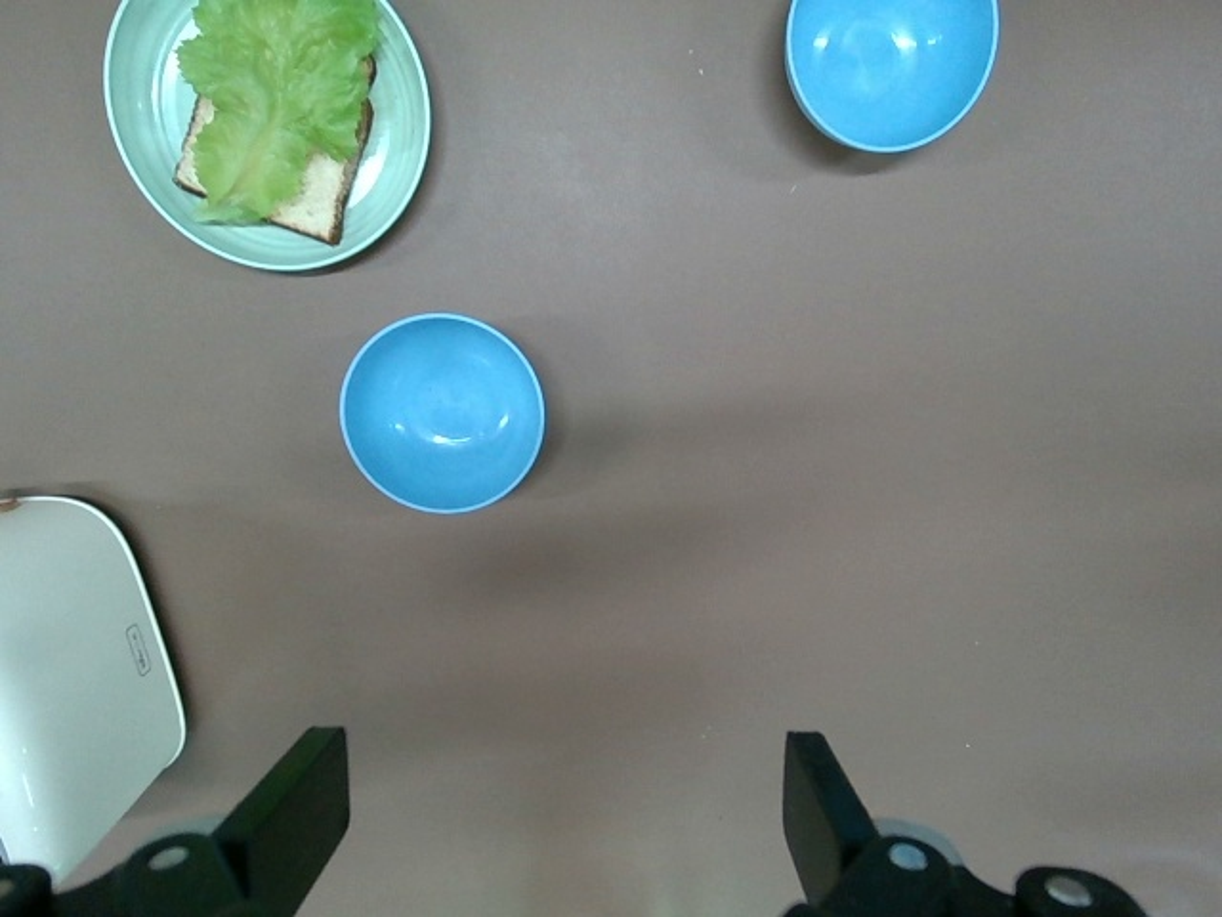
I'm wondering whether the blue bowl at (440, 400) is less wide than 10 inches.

yes

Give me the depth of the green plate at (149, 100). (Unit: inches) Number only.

18.3

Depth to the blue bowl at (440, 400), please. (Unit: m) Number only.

0.518

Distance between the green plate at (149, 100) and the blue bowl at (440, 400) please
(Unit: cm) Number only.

25.9

